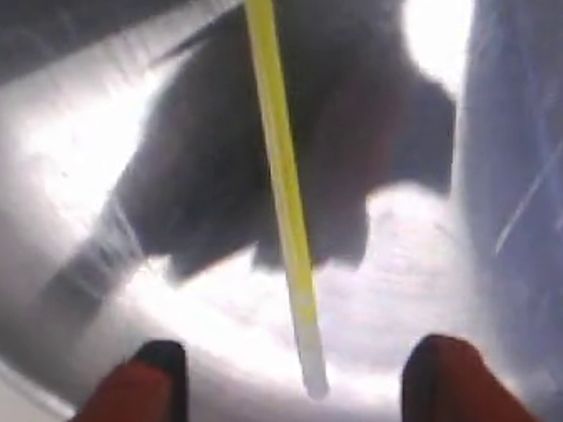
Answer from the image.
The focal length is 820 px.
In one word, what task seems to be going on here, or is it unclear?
Unclear
please estimate depth for the surface at (451, 347)
(Unit: cm) Use a full sentence.
From the look of it, the surface at (451, 347) is 11.3 cm from the camera.
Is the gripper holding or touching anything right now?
No, its fingers are apart and don't appear to be gripping anything.
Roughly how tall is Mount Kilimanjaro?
About 5,895 metres
Find out if the surface at (430, 102) is farther than 8 cm from the camera
Yes or no?
yes
please estimate depth for the surface at (373, 160)
(Unit: cm) Use a full sentence.
The range from the camera to the surface at (373, 160) is 16.4 cm.
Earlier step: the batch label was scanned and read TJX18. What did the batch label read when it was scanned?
It read TJX18.
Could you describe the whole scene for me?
A thin yellow stick with a whitish end stretches down from the top of the view, in front of a shiny, curved metal surface. The metal shows bright glare and dark reflections, with a bluish area on the right. Two red and black gripper fingers poke in at the bottom corners.
